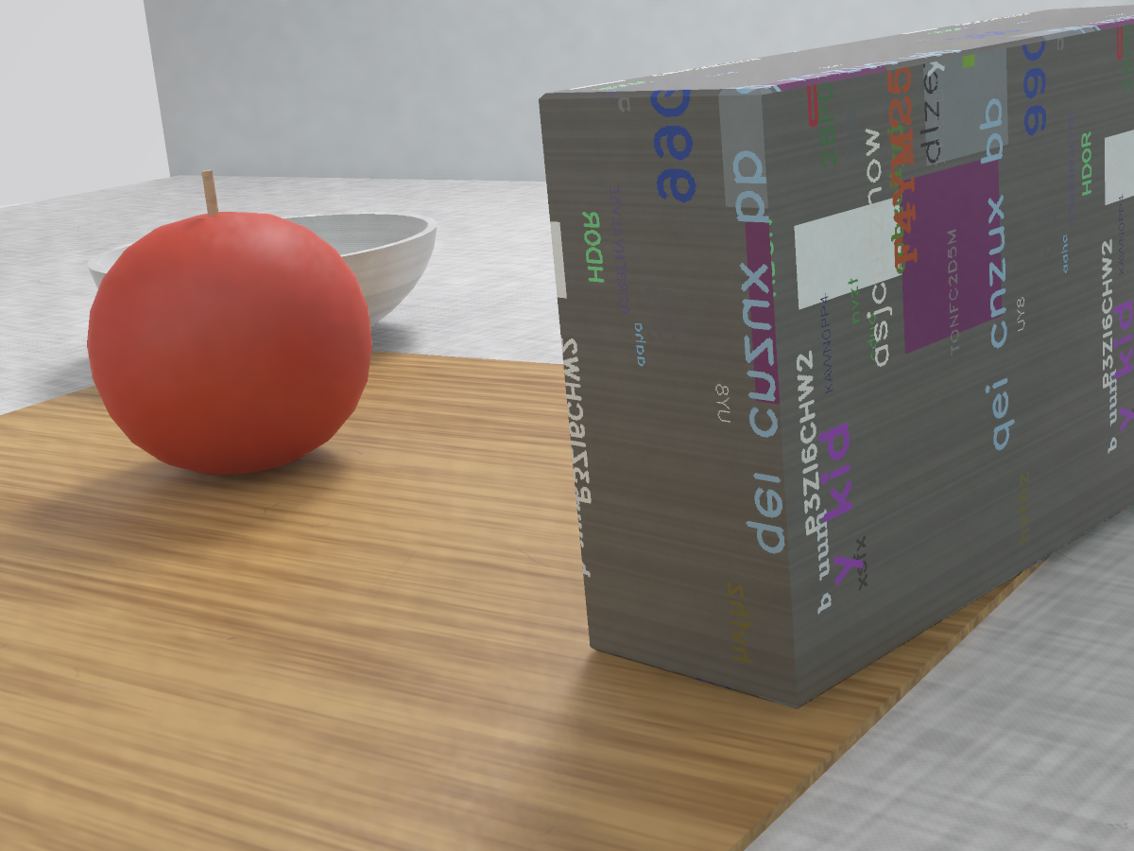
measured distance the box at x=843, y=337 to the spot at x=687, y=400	0.024 meters
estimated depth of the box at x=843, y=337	0.240 meters
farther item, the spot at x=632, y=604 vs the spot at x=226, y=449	the spot at x=226, y=449
